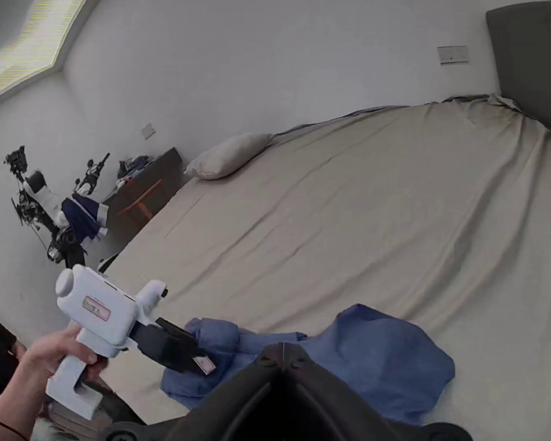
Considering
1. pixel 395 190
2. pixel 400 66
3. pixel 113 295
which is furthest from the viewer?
pixel 400 66

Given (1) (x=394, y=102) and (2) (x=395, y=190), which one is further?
(1) (x=394, y=102)

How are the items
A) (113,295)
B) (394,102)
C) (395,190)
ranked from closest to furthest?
(113,295), (395,190), (394,102)

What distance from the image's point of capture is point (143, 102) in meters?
1.591

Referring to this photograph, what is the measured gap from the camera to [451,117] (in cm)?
73.6

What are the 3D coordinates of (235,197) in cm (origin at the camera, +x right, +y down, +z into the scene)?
(-15.3, -9.0, 88.9)

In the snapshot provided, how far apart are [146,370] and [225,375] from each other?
0.234 metres

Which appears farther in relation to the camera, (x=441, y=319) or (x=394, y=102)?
(x=394, y=102)

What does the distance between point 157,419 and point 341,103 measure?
149.6 cm

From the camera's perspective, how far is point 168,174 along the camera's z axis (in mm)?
1753

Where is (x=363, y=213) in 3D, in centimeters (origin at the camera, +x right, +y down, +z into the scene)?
(18.9, -1.8, 48.4)

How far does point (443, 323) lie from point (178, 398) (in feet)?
1.288

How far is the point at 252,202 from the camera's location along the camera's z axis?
777 millimetres

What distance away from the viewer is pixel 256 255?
529 millimetres

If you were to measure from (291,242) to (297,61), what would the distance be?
1137 millimetres

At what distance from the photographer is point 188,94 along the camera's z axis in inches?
57.30

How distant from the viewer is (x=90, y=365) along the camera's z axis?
19.9 cm

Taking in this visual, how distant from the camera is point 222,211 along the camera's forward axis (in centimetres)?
82.8

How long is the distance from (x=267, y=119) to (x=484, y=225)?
1.359 m

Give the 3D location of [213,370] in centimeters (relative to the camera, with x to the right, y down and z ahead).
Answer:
(-8.5, 19.6, 26.2)

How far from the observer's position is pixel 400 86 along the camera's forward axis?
1022mm

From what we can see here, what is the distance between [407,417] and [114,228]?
2121mm

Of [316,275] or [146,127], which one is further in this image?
[146,127]
